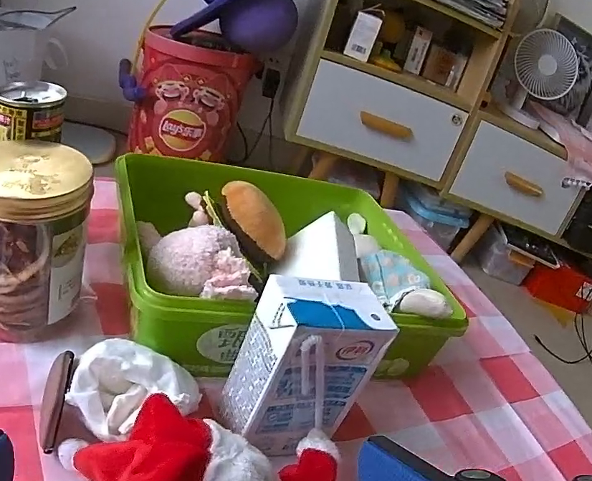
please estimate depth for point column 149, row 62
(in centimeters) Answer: 112.3 cm.
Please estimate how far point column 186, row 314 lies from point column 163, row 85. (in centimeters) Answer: 94.2 cm.
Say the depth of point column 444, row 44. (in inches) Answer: 48.8 in.
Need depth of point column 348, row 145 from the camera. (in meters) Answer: 1.190 m.
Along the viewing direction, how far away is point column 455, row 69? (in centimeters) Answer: 122.3 cm.
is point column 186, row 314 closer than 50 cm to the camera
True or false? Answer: True.
